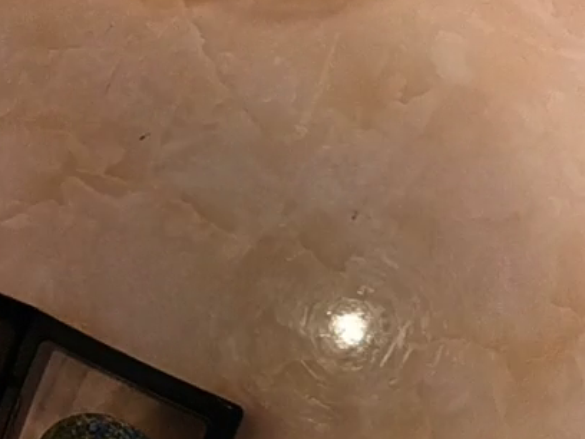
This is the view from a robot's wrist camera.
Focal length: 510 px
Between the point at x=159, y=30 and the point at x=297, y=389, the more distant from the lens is the point at x=159, y=30.
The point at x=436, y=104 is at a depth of 171 mm.
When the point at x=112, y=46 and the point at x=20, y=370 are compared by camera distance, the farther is the point at x=112, y=46.
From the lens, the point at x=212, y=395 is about 130 mm away.
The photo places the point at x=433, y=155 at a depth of 164 mm.
